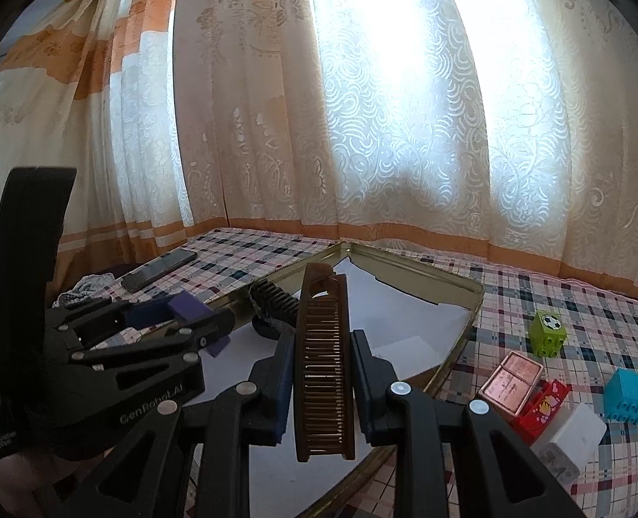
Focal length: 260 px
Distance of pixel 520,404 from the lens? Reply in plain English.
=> Estimated at 13.1 cm.
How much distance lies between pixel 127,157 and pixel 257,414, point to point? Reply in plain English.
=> Close to 101.9 cm.
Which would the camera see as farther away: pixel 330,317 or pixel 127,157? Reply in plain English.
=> Pixel 127,157 sits farther back.
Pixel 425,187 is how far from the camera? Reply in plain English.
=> 40.1 cm or so.
